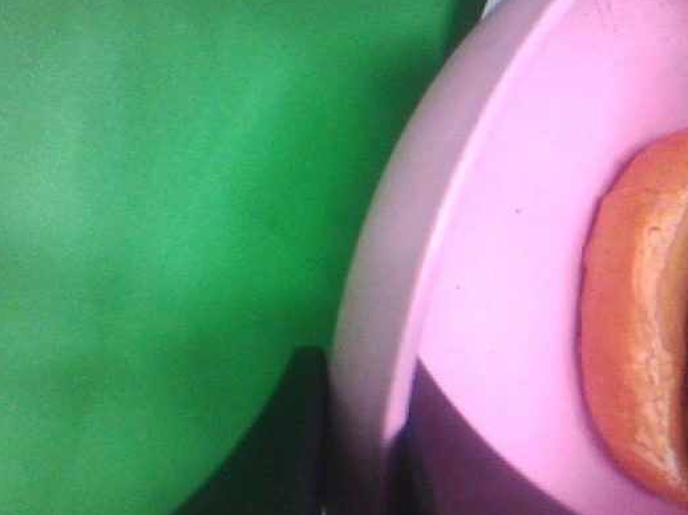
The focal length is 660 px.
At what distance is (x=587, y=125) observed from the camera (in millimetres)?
150

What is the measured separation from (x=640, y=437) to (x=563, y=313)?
33mm

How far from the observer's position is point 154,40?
0.509ft

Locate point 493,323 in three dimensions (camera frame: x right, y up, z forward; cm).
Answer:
(3.3, -1.4, 14.7)

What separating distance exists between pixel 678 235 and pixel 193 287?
4.71 inches

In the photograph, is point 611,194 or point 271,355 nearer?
point 611,194

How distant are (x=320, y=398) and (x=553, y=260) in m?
0.081

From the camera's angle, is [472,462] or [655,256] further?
[655,256]

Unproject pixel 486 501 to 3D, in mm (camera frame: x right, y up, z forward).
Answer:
(16, -27, 75)

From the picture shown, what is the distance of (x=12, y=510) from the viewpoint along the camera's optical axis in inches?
6.52

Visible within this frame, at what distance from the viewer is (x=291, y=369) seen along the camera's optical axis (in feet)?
0.349

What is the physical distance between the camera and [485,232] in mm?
140

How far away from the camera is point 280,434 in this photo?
0.087m

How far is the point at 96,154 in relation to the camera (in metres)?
0.154

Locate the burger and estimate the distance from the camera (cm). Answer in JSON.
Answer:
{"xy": [671, 328], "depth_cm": 15.3}

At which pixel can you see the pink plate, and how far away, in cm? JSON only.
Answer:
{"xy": [497, 260], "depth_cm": 14.4}

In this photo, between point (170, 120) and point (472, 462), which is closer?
point (472, 462)

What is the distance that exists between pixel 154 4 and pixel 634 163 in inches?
4.72

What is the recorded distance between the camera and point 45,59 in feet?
0.469
